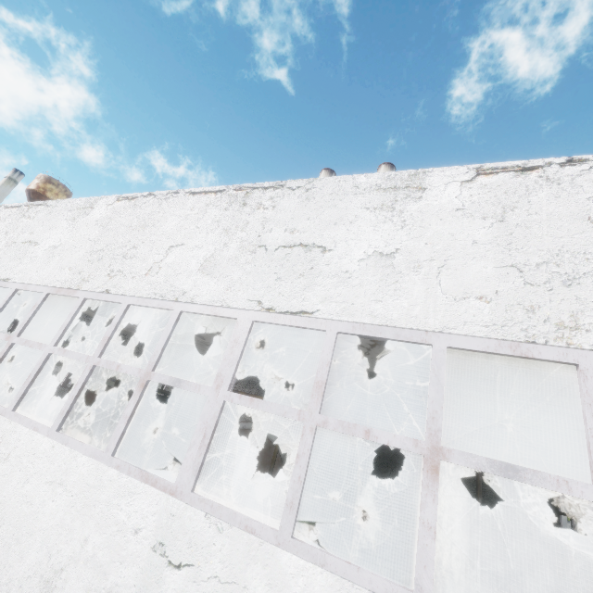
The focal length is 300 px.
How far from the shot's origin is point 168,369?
82.2 feet

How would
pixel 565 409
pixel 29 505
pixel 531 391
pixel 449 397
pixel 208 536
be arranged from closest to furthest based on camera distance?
pixel 208 536, pixel 29 505, pixel 531 391, pixel 565 409, pixel 449 397

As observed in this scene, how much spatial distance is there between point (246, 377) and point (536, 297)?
900 inches

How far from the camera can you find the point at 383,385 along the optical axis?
46.6ft

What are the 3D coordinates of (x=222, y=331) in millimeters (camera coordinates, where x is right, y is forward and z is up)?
(-3278, 13195, -1546)

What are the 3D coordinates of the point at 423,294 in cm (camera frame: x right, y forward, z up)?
(160, 373, 3)

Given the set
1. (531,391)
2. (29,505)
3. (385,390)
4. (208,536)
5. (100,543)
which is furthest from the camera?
(385,390)

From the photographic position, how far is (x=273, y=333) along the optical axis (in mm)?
11398

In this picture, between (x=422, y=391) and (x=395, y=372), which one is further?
(x=422, y=391)

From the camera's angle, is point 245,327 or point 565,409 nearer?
point 245,327

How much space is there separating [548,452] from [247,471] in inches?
646

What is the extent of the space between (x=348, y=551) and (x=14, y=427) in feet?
44.7

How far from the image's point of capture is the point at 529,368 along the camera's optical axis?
801 cm

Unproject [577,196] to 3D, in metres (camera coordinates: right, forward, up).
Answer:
(3.53, 3.72, 1.25)

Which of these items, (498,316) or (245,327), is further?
(245,327)

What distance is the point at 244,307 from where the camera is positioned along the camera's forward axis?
14.9 ft

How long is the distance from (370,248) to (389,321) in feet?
3.91

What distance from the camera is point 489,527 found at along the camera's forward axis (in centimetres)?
1553

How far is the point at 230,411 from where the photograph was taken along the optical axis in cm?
2330

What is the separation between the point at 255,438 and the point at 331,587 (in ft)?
25.8

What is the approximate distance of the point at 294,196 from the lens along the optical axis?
5.45 m

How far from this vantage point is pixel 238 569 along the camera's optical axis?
2941mm

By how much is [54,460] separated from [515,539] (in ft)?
47.3
